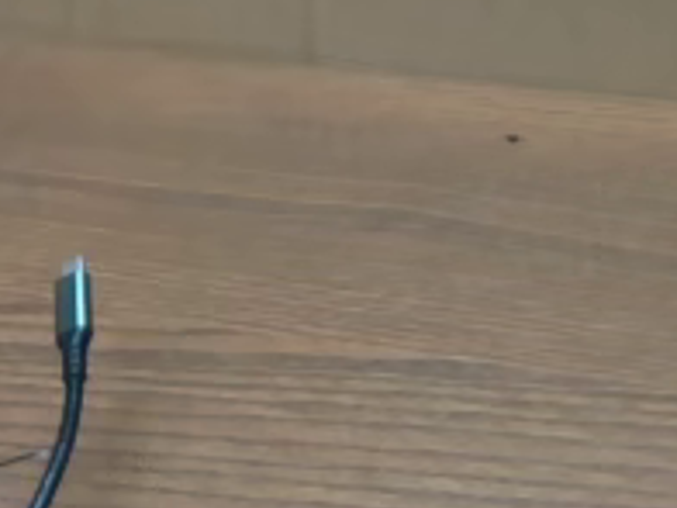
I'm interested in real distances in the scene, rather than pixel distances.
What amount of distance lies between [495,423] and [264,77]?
0.306 metres

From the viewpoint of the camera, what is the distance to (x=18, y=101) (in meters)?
0.604

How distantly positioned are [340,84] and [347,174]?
0.103 metres

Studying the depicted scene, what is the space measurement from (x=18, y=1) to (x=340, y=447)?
415mm

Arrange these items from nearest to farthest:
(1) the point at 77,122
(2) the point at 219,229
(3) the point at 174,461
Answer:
(3) the point at 174,461 → (2) the point at 219,229 → (1) the point at 77,122

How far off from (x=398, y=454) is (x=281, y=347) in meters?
0.071

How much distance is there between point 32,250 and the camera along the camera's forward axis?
48.2 centimetres

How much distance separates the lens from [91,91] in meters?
0.612

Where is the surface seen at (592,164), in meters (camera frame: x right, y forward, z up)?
(0.125, 0.540, 0.044)

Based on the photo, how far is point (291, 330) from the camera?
0.432m

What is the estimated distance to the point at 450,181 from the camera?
0.527 m

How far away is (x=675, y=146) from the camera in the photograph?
1.830ft

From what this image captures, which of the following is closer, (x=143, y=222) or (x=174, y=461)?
(x=174, y=461)

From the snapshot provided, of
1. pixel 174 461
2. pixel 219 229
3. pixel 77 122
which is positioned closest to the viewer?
pixel 174 461

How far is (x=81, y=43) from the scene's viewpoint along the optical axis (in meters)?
0.670

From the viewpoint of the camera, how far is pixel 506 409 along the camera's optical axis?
1.281 feet

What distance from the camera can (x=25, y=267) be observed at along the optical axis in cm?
46.9

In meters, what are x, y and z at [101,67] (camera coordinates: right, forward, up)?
(-0.130, 0.640, 0.105)

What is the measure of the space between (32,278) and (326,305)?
0.117m

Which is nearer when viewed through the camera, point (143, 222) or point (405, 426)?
point (405, 426)

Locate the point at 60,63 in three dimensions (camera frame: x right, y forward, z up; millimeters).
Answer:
(-154, 645, 108)

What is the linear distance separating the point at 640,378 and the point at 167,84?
32.7 centimetres
